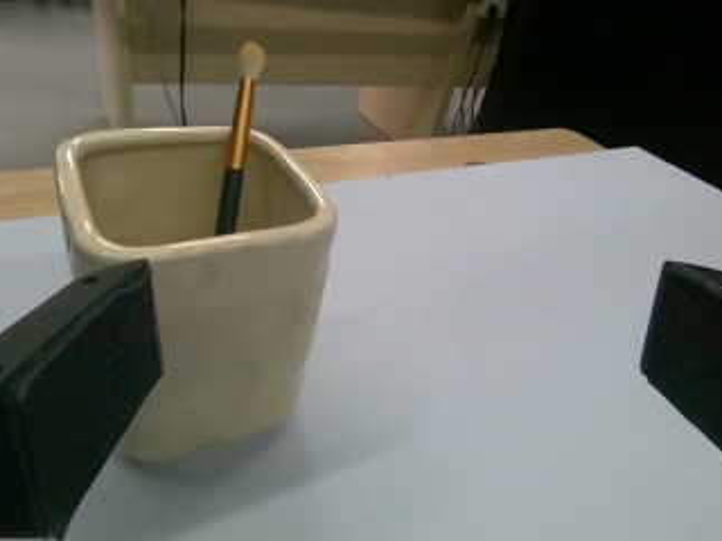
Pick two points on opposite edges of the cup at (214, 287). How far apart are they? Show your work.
True size ≈ 12.6 cm
Endpoints: (174, 129), (252, 431)
Size in pixels = sqrt((252 - 174)^2 + (431 - 129)^2) = 312 px
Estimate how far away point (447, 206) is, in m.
0.416
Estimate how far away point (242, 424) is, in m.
0.200
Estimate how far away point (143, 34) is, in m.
1.349
